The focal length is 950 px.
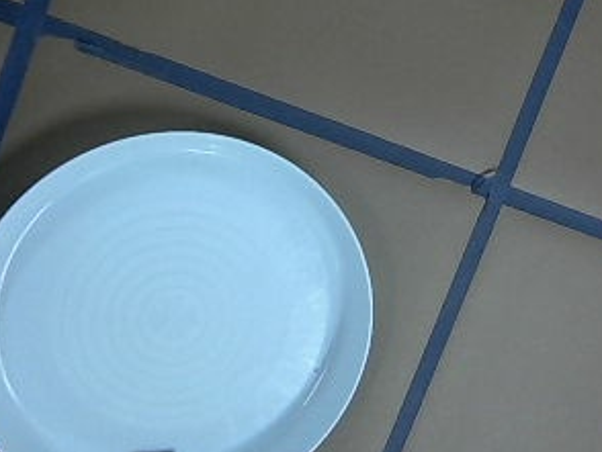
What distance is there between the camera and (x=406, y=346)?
495mm

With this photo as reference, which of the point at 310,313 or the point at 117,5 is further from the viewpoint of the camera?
the point at 310,313

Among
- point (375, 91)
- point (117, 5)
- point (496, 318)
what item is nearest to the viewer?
point (117, 5)

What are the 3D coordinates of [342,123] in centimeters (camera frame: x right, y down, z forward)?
(2.0, -4.9, 45.4)

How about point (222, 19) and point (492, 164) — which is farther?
point (492, 164)

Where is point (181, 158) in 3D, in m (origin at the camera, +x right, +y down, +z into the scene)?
(-0.054, -0.031, 0.433)

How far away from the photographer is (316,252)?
1.519 ft

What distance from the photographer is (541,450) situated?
1.752 feet

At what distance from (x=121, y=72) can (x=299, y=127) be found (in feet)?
0.284

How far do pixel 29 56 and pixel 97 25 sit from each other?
0.032m

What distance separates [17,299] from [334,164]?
158 millimetres

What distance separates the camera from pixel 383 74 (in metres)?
0.452

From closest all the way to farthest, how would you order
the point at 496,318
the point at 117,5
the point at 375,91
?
the point at 117,5 → the point at 375,91 → the point at 496,318

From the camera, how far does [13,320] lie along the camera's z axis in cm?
43.8

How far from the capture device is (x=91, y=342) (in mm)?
451

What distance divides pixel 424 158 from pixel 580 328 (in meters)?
0.136

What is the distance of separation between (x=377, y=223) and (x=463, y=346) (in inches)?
3.38

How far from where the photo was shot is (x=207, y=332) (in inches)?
18.24

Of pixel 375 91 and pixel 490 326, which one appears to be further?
pixel 490 326

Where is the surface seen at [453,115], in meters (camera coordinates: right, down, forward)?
(0.076, -0.055, 0.466)

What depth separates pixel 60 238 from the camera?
1.418 feet

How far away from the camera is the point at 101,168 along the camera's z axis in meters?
0.425

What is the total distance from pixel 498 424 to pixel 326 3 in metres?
0.248
